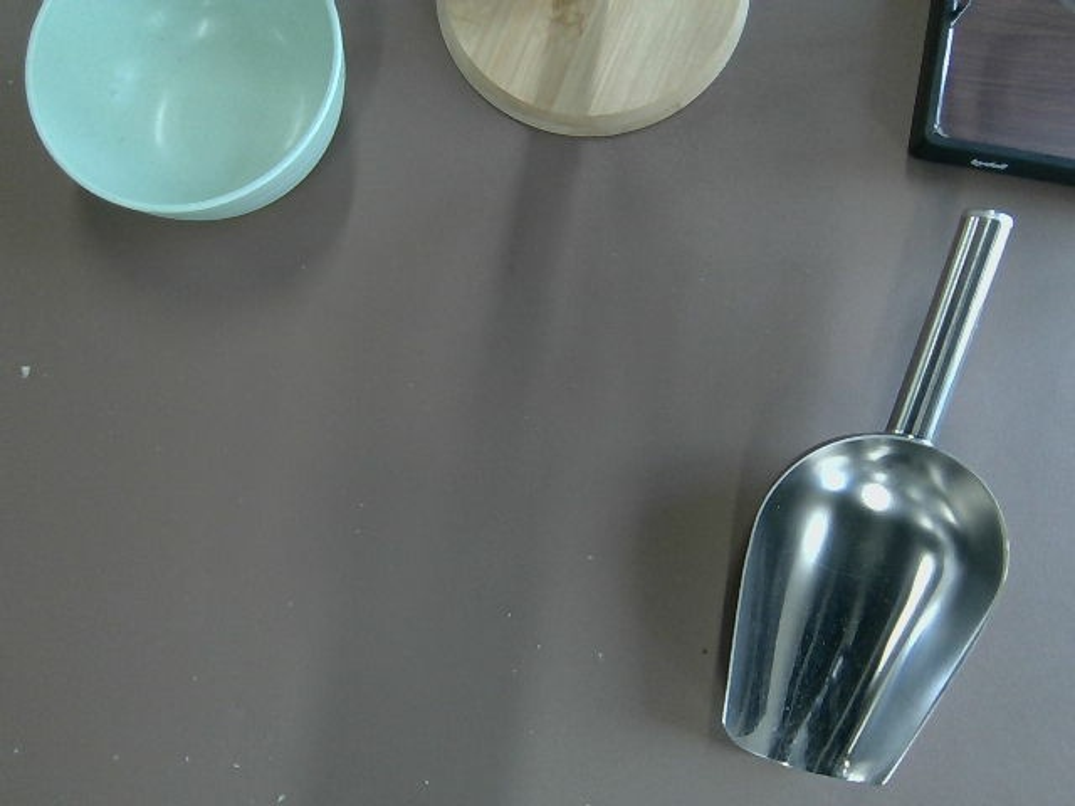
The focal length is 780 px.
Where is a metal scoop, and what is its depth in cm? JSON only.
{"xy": [875, 570], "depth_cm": 31.9}
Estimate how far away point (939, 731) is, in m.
0.332
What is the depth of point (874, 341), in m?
0.352
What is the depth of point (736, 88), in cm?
36.9
